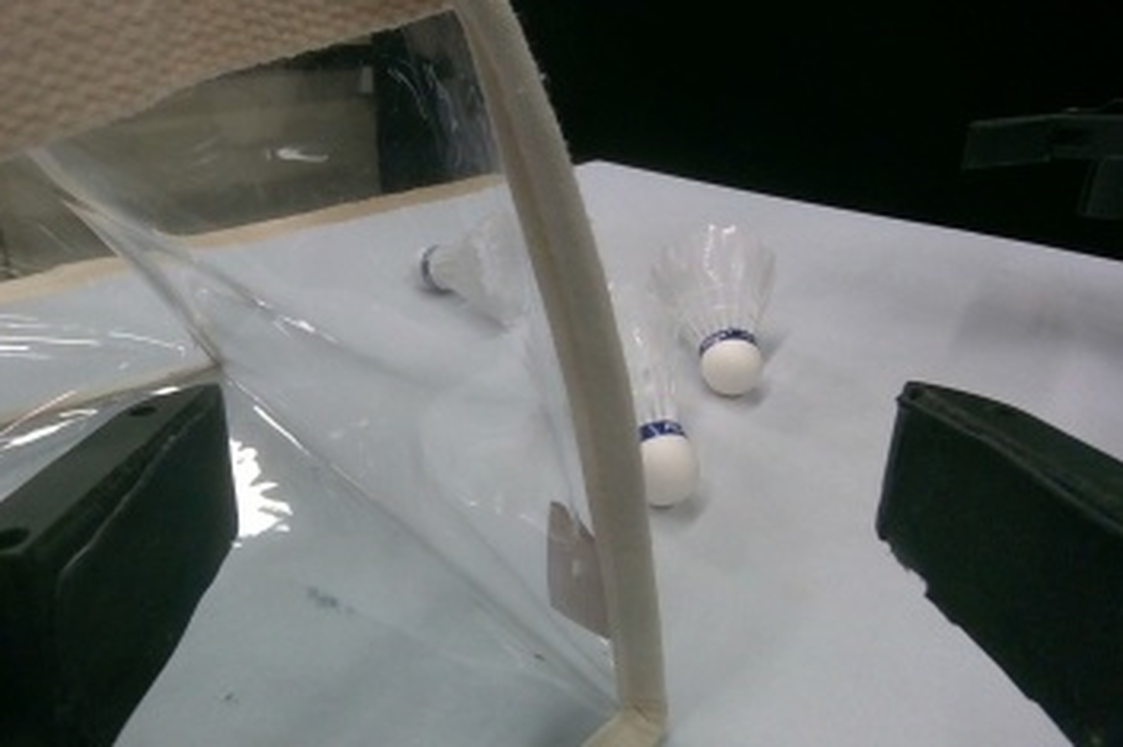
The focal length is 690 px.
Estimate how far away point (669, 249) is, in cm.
33.8
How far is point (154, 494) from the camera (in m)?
0.07
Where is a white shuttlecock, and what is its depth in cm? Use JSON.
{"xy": [714, 268], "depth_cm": 32.4}
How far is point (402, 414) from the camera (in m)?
0.29
